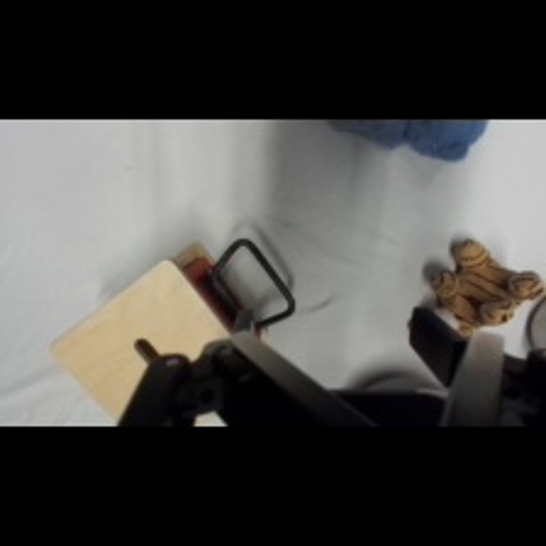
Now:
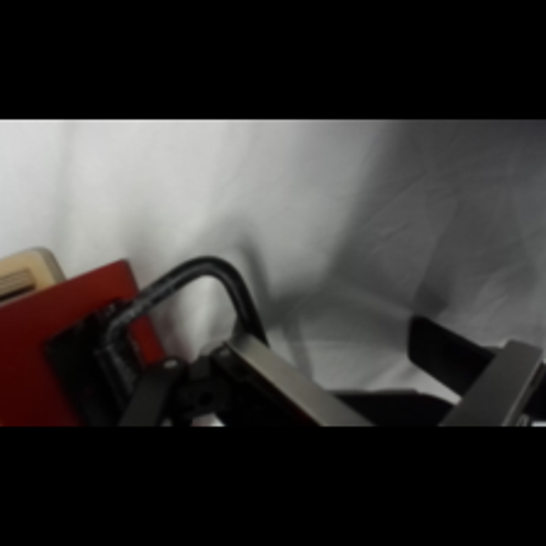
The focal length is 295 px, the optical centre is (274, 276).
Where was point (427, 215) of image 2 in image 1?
[352, 185]
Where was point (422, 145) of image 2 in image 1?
[343, 162]
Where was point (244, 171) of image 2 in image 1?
[282, 186]
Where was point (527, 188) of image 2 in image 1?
[381, 167]
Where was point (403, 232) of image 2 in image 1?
[346, 193]
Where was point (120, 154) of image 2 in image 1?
[231, 192]
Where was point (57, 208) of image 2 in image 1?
[206, 221]
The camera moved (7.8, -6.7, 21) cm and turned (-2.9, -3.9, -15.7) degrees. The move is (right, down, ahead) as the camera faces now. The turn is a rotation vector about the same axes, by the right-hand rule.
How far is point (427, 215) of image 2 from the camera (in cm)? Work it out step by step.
In image 1: (352, 185)
Lens distortion: small
Corrected for the turn = (352, 185) rotated by (2.9, 3.9, 15.7) degrees = (400, 195)
Disparity in x = 400 − 427 = -27 px
Pixels from centre = 400 − 274 = 126 px
Depth = (focal length × move right − pixels from centre × move ahead) / disparity = (295 × 7.8 − 126 × 21) / (-27) = (2301 − 2646) / (-27) = -345 / (-27) = 12.8 cm
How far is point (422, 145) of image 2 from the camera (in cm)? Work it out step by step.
In image 1: (343, 162)
Lens distortion: small
Corrected for the turn = (343, 162) rotated by (2.9, 3.9, 15.7) degrees = (398, 169)
Disparity in x = 398 − 422 = -24 px
Pixels from centre = 398 − 274 = 124 px
Depth = (focal length × move right − pixels from centre × move ahead) / disparity = (295 × 7.8 − 124 × 21) / (-24) = (2301 − 2604) / (-24) = -303 / (-24) = 12.6 cm
